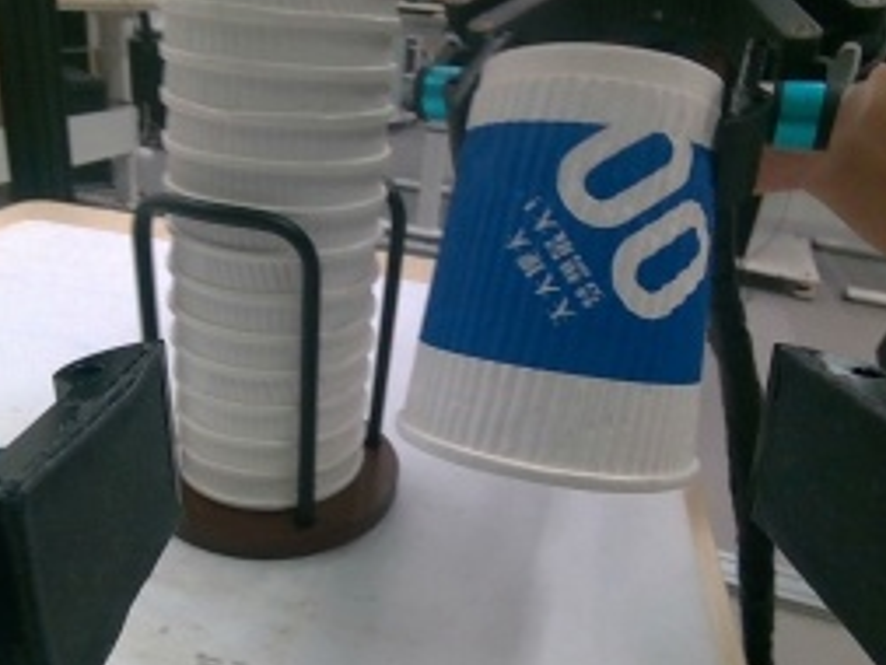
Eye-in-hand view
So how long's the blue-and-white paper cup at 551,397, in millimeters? Looks like 92 millimeters.
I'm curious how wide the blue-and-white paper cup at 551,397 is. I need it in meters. I'd estimate 0.059 meters.
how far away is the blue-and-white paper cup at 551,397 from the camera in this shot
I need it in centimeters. About 15.9 centimeters from the camera.
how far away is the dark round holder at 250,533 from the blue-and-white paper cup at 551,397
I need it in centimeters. Looks like 16.0 centimeters.
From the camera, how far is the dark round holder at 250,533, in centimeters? It's about 28.2 centimeters away.
